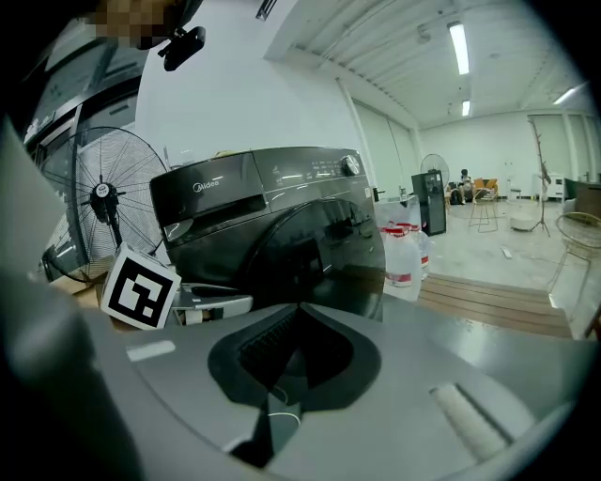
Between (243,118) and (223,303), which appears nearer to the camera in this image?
(223,303)

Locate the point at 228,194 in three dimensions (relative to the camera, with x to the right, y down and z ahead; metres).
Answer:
(-0.132, -0.076, 0.239)

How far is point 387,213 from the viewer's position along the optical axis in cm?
132.1

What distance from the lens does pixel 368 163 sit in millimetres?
1671

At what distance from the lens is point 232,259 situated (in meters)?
0.249

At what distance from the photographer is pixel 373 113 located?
6.934ft

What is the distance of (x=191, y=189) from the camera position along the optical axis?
0.675 ft

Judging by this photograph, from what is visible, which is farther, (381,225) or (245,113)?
(381,225)

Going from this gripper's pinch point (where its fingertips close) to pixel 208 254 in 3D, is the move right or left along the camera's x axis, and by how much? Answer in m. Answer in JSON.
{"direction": "left", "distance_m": 0.159}

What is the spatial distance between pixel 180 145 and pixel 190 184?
3.063 ft

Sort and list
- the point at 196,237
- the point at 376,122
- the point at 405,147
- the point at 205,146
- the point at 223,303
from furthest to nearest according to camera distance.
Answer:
1. the point at 405,147
2. the point at 376,122
3. the point at 205,146
4. the point at 196,237
5. the point at 223,303

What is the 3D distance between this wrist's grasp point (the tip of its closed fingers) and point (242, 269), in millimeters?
184

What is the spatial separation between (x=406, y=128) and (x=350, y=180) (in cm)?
508.8

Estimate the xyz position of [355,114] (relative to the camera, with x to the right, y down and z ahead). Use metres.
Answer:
(0.750, -1.680, 1.523)

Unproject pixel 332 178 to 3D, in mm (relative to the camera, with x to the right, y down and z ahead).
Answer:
(86, -158, 362)

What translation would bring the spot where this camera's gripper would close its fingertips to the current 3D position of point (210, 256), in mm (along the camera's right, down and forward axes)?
(-155, -18, 124)

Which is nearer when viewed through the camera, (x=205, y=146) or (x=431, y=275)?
(x=205, y=146)

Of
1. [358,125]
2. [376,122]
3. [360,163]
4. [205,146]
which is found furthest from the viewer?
[376,122]

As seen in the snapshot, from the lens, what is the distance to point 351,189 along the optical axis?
40.6cm

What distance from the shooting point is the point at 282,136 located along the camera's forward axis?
3.472 feet

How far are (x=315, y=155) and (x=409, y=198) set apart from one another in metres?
1.384

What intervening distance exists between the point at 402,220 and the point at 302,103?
1.531m

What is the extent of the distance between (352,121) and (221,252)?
2204mm

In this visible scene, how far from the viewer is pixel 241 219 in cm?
25.5

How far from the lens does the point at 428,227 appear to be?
189.6 cm

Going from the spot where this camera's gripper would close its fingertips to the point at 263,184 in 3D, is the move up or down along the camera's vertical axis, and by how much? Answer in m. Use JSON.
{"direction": "up", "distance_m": 0.156}

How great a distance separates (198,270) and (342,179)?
0.408m
